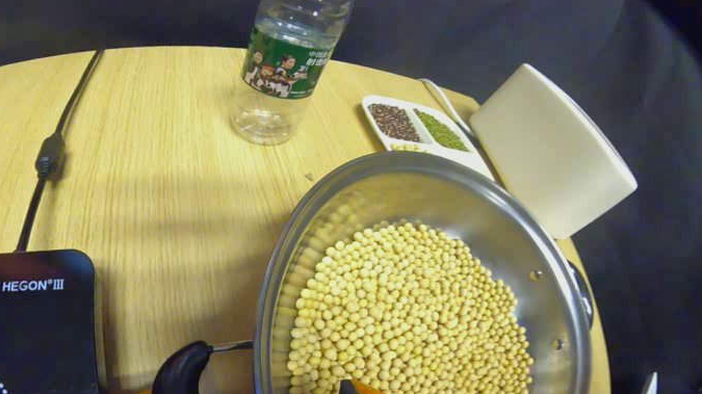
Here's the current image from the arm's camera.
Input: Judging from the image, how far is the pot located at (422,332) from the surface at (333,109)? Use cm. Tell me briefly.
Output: Just about 27.5 centimetres.
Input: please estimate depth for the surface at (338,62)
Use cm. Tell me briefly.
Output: About 47.6 centimetres from the camera.
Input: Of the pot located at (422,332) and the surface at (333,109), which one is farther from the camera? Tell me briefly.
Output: The surface at (333,109) is deeper.
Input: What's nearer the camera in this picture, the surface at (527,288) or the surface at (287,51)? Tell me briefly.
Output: It looks like the surface at (287,51) is nearer.
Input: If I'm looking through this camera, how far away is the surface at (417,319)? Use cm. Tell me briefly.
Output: It's roughly 20.4 centimetres from the lens.
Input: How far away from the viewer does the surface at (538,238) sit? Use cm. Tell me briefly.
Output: About 24.1 centimetres.
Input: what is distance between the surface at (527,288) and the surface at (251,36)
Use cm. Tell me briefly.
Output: About 30.8 centimetres apart.
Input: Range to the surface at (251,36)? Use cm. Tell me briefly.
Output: Roughly 21.3 centimetres.
